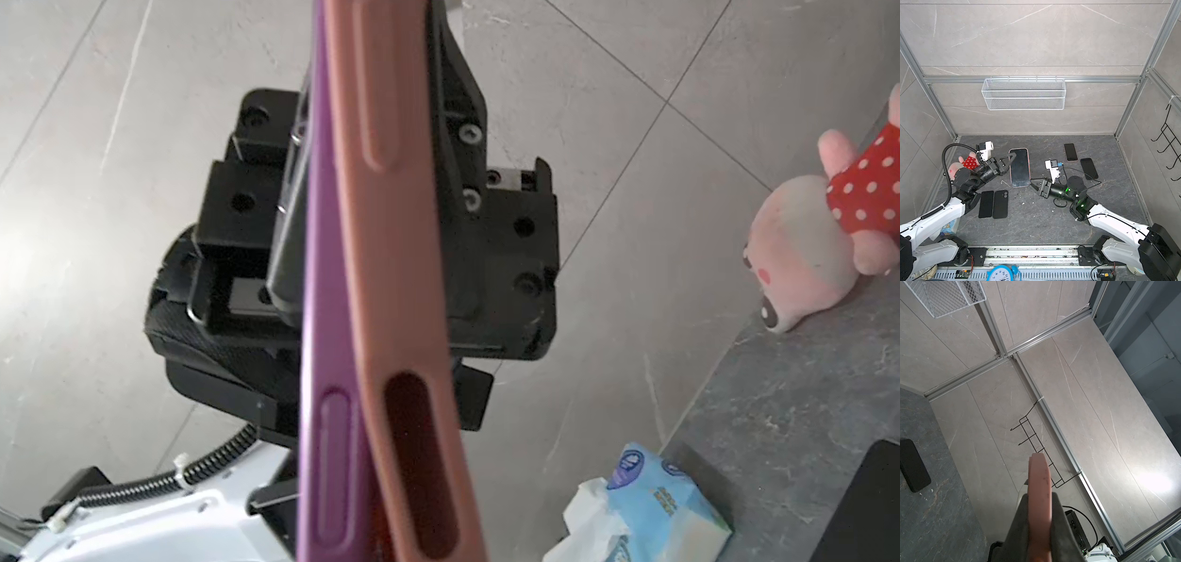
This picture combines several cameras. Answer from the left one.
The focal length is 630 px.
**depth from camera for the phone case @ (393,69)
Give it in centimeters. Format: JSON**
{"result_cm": 7.3}

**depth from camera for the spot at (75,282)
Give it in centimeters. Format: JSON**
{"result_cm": 68.2}

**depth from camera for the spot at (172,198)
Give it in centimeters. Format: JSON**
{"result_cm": 67.6}

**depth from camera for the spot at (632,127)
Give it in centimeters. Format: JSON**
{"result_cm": 68.1}

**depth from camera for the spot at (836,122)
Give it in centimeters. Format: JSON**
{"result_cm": 67.3}

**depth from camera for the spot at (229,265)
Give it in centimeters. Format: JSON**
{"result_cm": 19.2}

